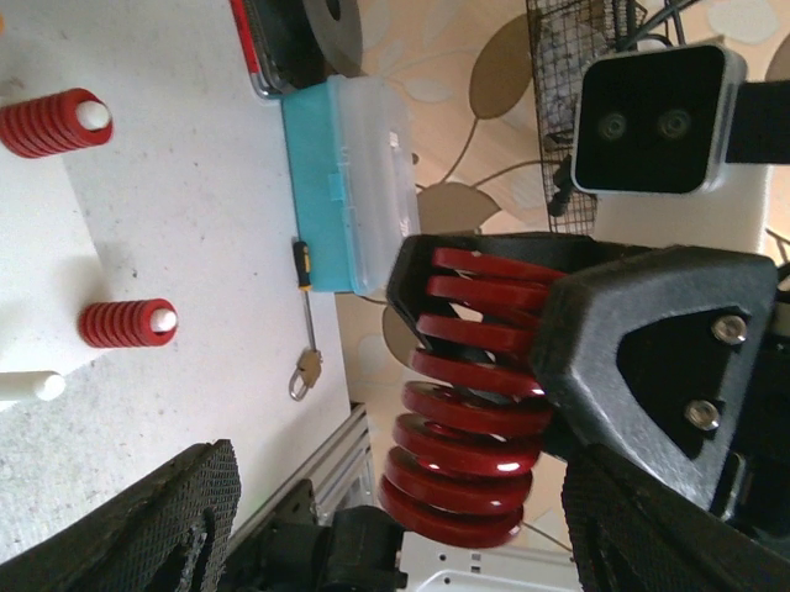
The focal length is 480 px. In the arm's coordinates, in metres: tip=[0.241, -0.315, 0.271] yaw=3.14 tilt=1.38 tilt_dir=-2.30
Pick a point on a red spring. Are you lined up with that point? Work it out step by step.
Red spring: pixel (457, 481)
Where the gripper would land if lowered vertically: (406, 470)
Error right in the image ≈ -0.005 m (measured parallel to the ground, though from here the point appears right of the landing spot)
Error up in the image ≈ -0.002 m
Image right, in the arm's axes = (cos(yaw), sin(yaw)) = (cos(3.14), sin(3.14)) = (-1.000, 0.002)
Image up, in the arm's axes = (-sin(yaw), cos(yaw)) = (-0.002, -1.000)
Move = error right × image right + error up × image up = -0.005 × (-1.000, 0.002) + (-0.002) × (-0.002, -1.000) = (0.005, 0.002) m
Target = tip + move = (0.241, -0.315) + (0.005, 0.002) = (0.246, -0.313) m
Distance to move = √(0.005² + 0.002²) = 0.005 m
Lined up (within 0.02 m)? 0.005 < 0.02, so yes
